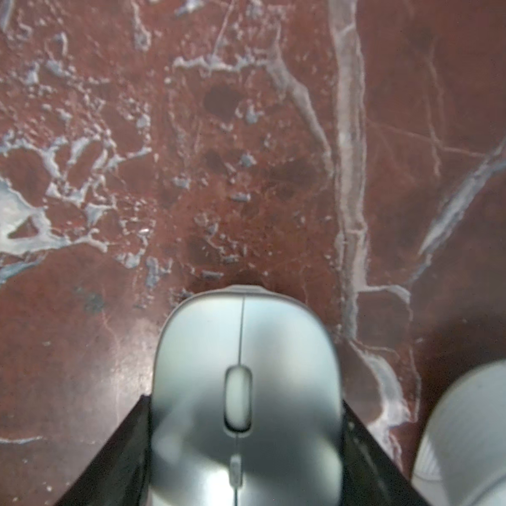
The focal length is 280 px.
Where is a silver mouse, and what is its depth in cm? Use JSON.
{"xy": [247, 388], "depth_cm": 7.9}
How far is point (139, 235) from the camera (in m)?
0.09
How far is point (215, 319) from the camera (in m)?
0.08
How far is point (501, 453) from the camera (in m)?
0.08
